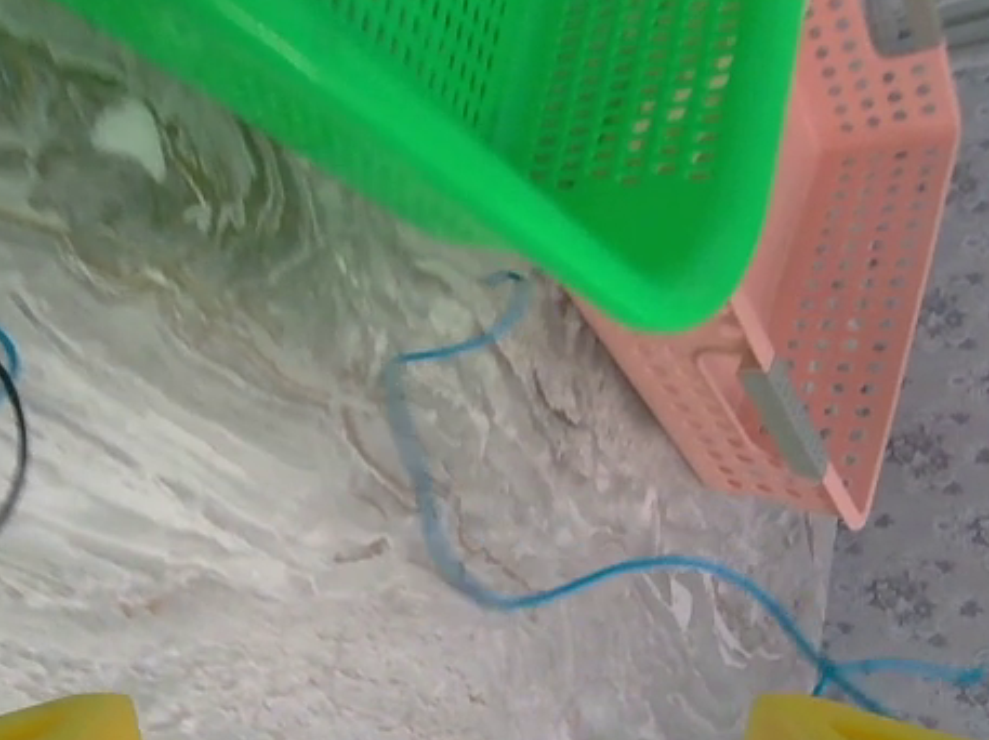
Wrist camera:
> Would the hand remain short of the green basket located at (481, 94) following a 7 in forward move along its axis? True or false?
true
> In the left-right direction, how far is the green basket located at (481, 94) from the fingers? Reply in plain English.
Estimate: 0.6 in right.
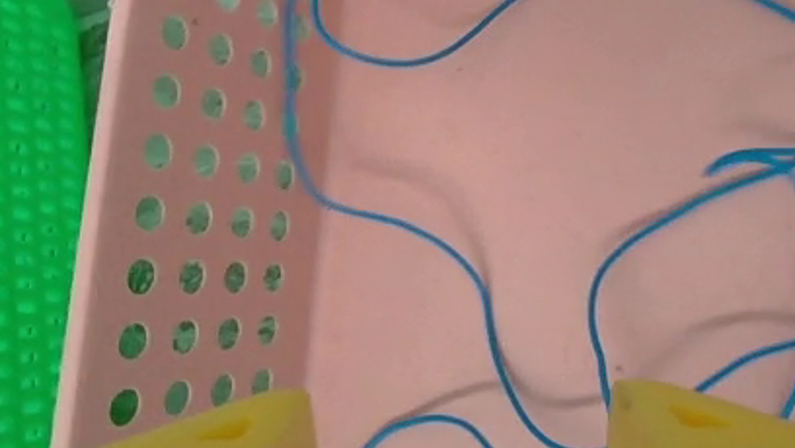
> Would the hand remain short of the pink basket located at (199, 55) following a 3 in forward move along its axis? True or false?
true
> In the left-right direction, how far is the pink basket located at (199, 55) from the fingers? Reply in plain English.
Estimate: 2.6 in left.
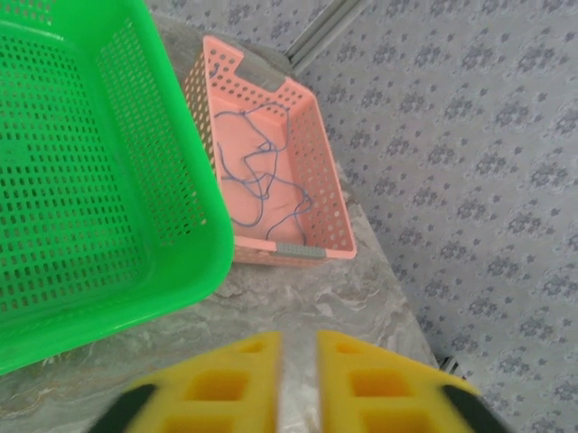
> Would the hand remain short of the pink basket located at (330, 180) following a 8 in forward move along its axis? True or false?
true
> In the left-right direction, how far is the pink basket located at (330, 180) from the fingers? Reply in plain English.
Estimate: 1.9 in right.
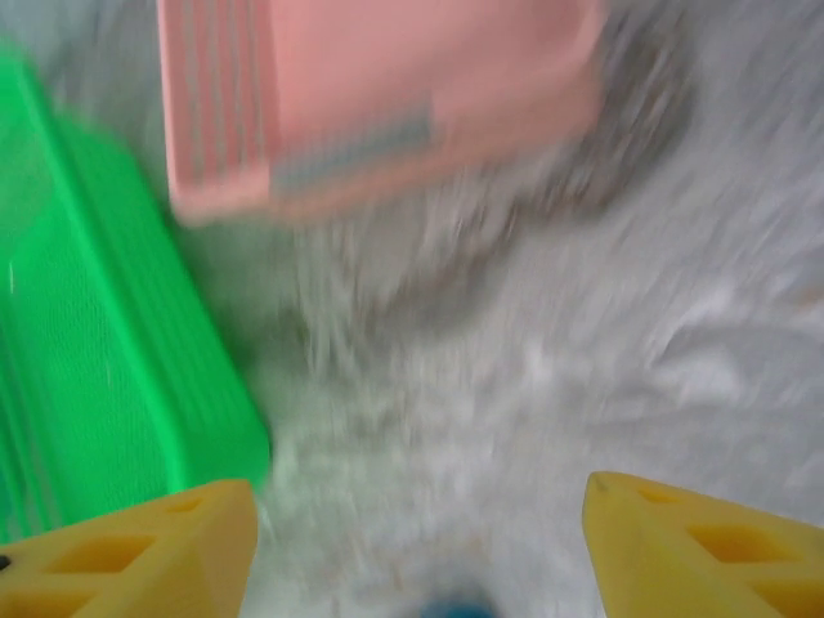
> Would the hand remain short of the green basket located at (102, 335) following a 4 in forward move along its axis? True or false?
true
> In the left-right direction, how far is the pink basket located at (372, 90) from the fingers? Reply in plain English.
Estimate: 1.0 in left.
